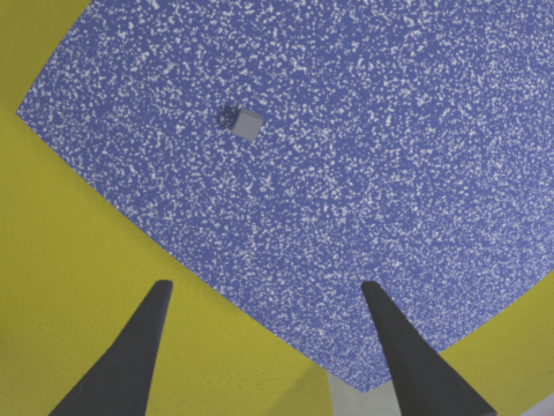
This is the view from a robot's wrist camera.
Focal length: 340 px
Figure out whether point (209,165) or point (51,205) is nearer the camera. point (209,165)
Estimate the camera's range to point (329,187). approximately 45.9 centimeters
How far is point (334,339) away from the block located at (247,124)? approximately 44.9 centimeters
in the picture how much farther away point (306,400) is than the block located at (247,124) approximately 147.8 centimeters
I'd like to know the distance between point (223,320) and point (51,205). approximately 89.6 centimeters
